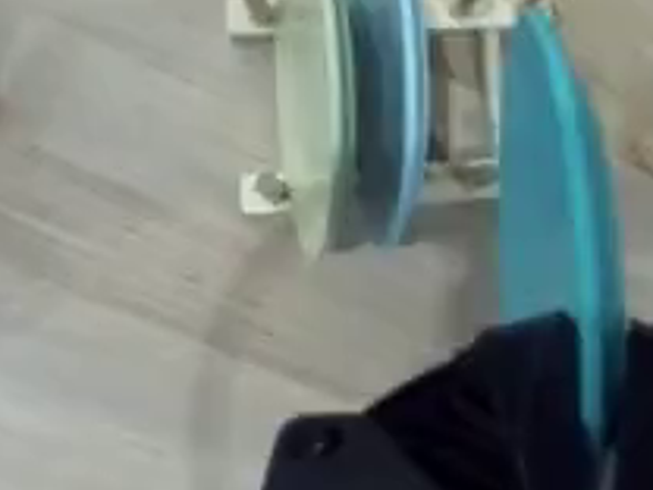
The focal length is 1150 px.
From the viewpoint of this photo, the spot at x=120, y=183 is 47 cm away.
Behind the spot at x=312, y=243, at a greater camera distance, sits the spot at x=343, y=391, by 7 cm.
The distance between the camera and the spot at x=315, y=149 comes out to 39 cm.
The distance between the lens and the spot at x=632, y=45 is 47 cm.
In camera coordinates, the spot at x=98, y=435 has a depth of 47 cm.
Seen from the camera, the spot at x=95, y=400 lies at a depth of 47 cm.
